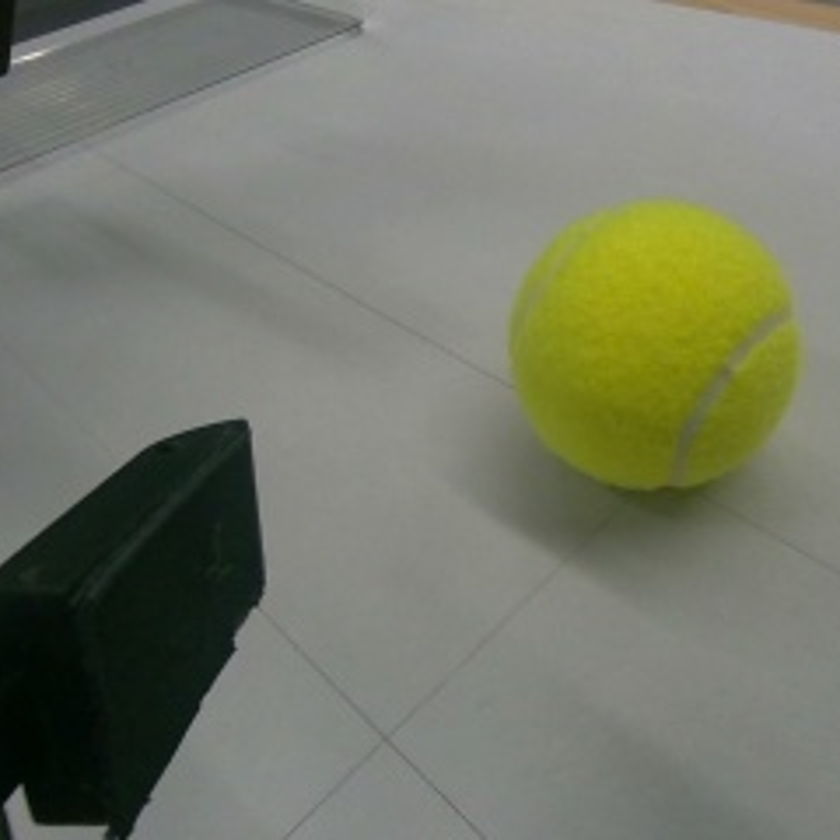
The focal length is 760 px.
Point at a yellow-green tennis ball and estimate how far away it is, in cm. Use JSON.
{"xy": [656, 344], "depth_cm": 15.0}
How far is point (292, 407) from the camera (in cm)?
22.8
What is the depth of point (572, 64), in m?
0.39
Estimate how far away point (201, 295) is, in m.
0.28
